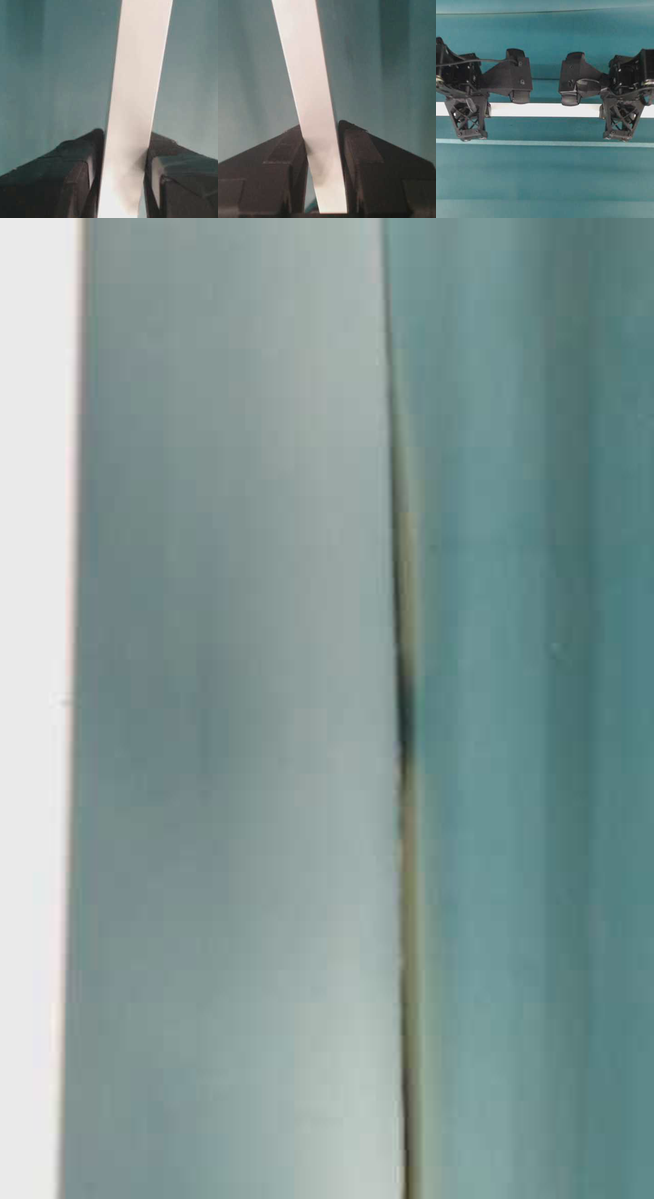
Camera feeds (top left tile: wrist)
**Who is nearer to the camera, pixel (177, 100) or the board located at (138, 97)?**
The board located at (138, 97)

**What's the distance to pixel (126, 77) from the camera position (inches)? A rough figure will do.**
5 inches

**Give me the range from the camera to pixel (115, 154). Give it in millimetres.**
129 millimetres

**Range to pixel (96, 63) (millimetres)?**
364 millimetres

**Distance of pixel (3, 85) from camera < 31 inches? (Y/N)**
Y

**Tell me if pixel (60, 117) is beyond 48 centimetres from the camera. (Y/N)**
N

